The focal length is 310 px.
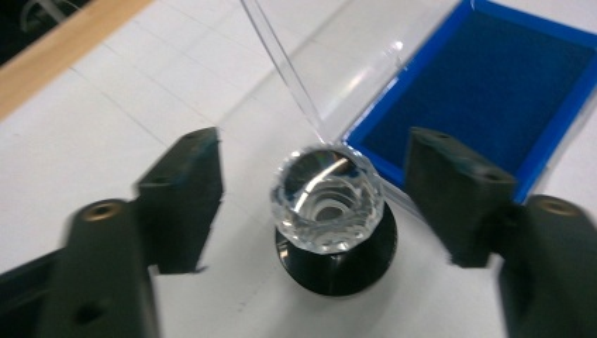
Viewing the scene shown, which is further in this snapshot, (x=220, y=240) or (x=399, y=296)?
(x=220, y=240)

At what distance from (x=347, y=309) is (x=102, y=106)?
0.696 feet

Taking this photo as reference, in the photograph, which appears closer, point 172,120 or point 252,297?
point 252,297

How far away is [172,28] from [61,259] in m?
0.235

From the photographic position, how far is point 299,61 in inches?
8.18

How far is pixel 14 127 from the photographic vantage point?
0.729 feet

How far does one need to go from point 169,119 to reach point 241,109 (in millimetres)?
50

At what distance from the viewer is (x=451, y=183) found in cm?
8.4

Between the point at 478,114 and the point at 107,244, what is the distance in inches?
6.46

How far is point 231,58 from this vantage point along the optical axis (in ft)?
0.718

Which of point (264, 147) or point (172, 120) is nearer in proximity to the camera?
point (264, 147)

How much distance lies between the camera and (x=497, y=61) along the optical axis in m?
0.165

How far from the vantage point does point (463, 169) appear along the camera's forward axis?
7.9 cm

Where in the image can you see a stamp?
[331,217]

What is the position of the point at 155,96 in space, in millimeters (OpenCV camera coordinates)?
(-101, -51, 214)

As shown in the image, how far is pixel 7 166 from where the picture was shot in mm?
206

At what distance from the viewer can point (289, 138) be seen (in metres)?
0.182

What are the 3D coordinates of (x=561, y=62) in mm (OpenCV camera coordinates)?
(137, -56, 159)
